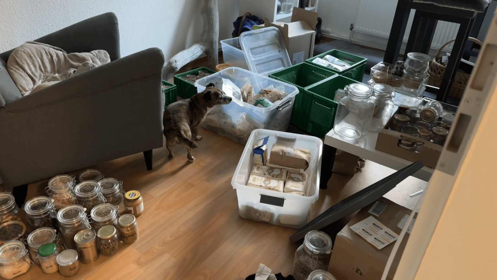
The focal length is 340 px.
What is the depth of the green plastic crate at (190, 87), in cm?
276.6
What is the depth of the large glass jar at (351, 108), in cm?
175.8
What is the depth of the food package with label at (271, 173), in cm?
175.1
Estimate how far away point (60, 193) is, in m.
1.65
